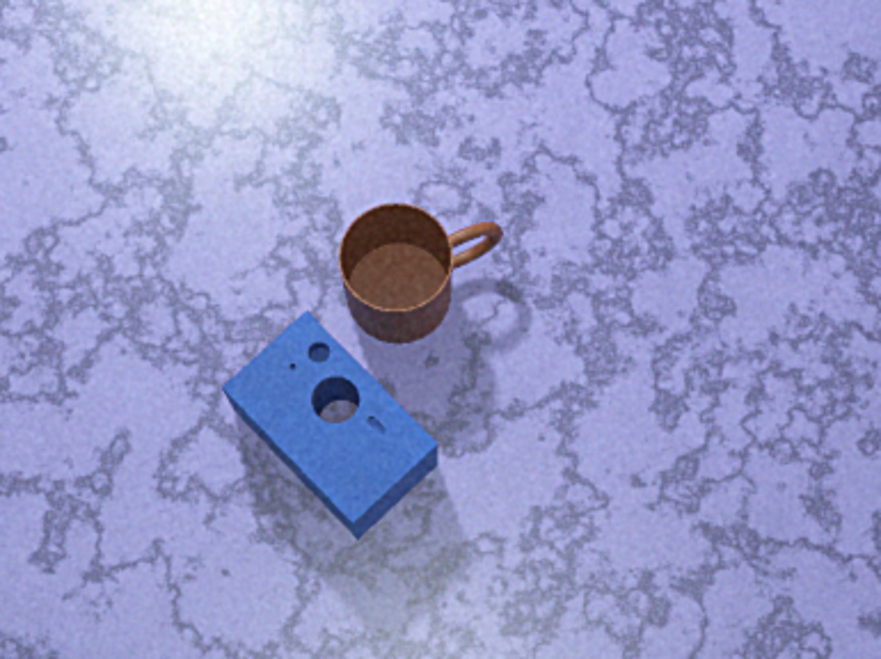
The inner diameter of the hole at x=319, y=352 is 1.5 cm.
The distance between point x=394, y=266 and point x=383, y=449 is 16.5 cm.
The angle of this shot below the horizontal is 74°.
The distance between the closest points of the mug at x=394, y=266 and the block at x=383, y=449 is 2.8 cm.
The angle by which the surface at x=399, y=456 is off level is 1°.
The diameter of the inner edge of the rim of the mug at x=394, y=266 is 7.6 cm.
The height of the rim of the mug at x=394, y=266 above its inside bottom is 7.9 cm.
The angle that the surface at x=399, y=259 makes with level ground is 0°.
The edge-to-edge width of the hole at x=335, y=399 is 3.3 cm.
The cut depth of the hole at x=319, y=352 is 1.6 cm.
